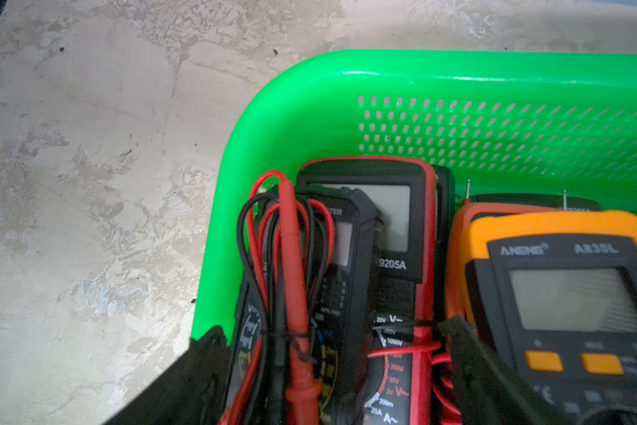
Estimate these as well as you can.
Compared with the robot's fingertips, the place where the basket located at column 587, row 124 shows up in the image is higher.
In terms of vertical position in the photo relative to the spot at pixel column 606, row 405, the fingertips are further up.
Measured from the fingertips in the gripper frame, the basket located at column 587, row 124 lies 14 cm to the right, 6 cm up and 8 cm forward.
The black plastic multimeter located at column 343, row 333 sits 1 cm from the gripper's fingertips.
